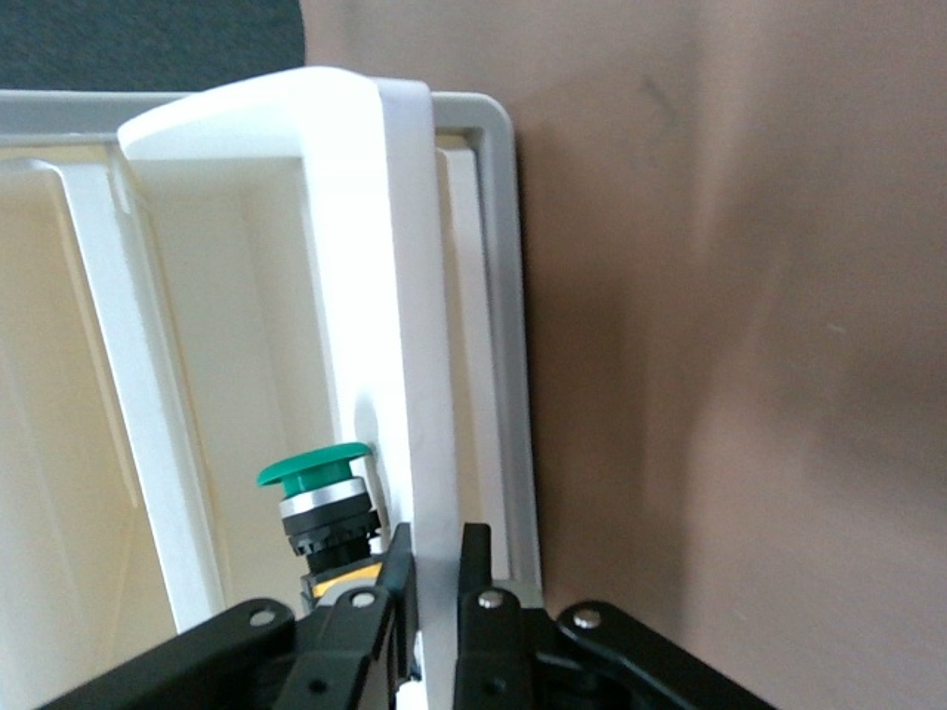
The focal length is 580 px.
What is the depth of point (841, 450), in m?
0.137
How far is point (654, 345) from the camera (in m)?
0.190
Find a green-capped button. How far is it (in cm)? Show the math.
Position in the image: (323, 466)
Edges: (261, 485), (369, 453)
Size in pixels = sqrt((369 - 261)^2 + (485 - 453)^2) = 113 px
Actual size ≈ 3.7 cm
Distance = focal length * actual size / size in pixels = 580 * 3.7 / 113 = 19.0 cm
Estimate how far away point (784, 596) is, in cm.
15.9
